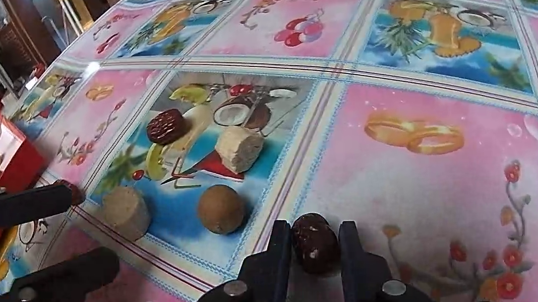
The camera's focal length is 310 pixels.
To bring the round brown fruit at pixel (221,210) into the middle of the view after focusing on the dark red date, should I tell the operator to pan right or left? left
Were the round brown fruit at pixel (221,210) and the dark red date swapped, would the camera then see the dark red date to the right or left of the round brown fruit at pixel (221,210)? left
